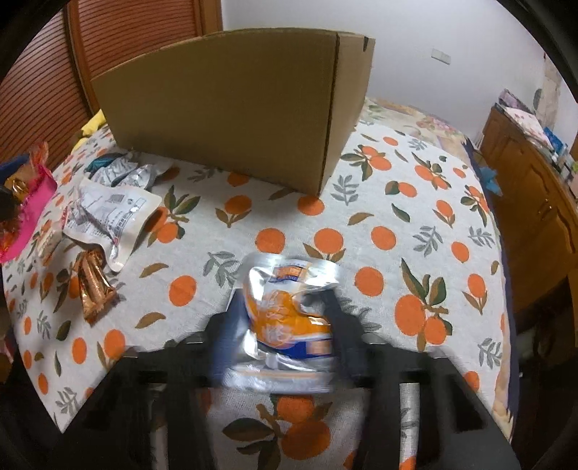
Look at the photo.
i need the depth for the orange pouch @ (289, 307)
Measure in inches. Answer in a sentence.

From the lens, the orange pouch @ (289, 307) is about 4.5 inches away.

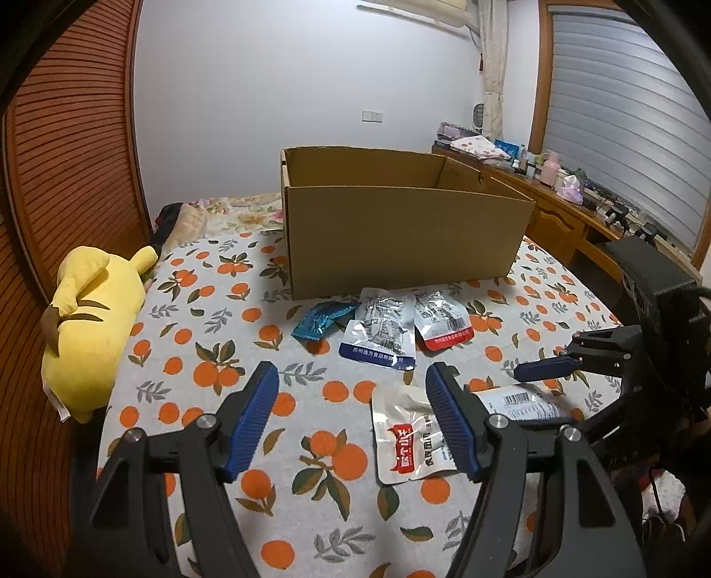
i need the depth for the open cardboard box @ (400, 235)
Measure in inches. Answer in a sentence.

From the lens, the open cardboard box @ (400, 235) is about 10.4 inches away.

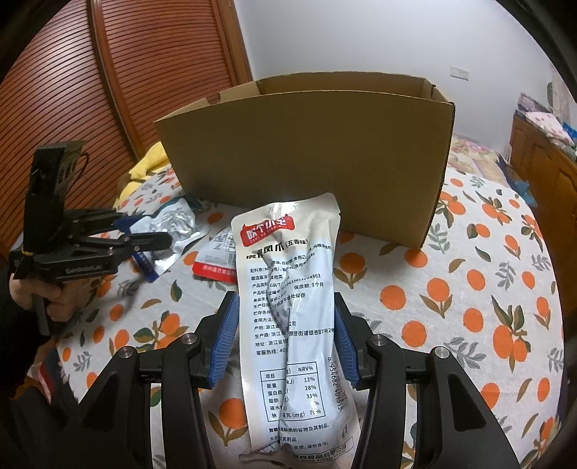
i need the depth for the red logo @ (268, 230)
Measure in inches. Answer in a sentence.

From the lens, the red logo @ (268, 230) is about 5.6 inches away.

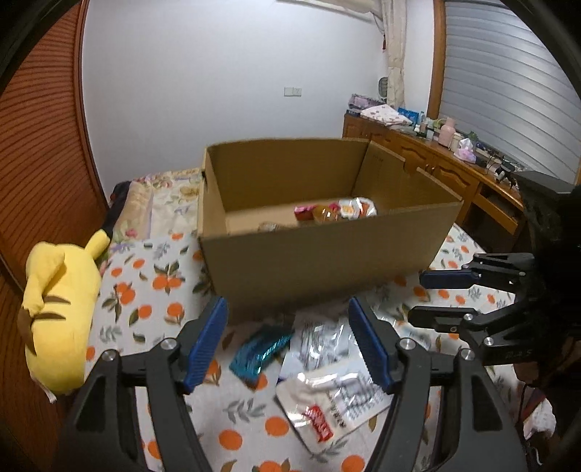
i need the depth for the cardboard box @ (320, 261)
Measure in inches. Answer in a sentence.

From the lens, the cardboard box @ (320, 261) is about 7.5 inches away.

